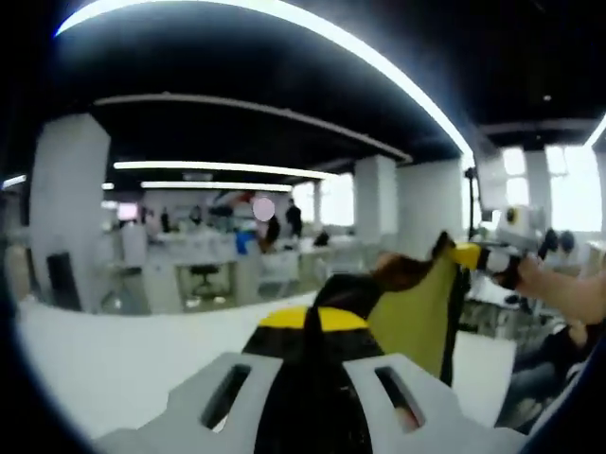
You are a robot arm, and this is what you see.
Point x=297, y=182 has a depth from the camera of 24.3 ft.
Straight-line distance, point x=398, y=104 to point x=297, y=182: 17.0 ft.
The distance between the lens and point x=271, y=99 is 8.5 ft.
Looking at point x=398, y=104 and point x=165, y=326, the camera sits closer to point x=165, y=326.
